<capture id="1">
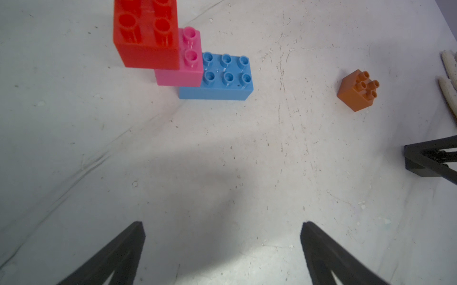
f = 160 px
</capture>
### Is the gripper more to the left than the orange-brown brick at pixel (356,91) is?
Yes.

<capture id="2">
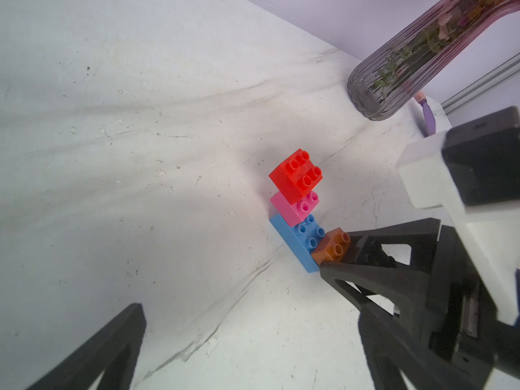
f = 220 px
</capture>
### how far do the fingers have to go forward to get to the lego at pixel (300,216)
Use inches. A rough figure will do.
4 inches.

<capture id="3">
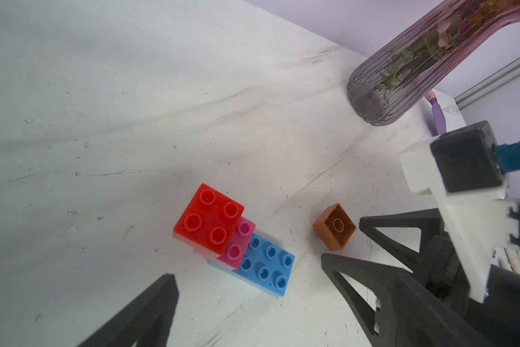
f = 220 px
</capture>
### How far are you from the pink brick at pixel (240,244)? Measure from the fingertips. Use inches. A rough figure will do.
3 inches.

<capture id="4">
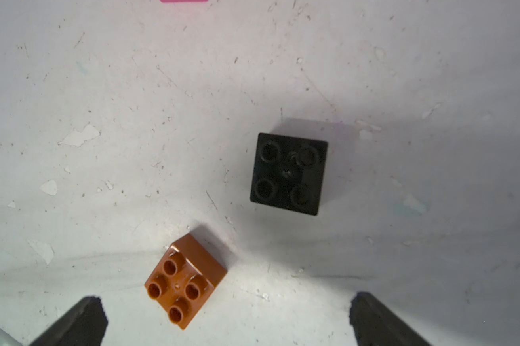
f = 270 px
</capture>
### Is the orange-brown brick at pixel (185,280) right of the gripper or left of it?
Left.

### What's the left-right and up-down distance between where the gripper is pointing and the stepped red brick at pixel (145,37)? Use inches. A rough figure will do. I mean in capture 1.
Left: 2 inches, up: 4 inches.

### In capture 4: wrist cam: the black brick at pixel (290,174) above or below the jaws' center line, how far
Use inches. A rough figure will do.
Up: 1 inch.

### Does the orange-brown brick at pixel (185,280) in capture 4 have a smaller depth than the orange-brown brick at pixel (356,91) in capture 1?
Yes.

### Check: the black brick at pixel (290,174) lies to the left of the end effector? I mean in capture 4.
No.

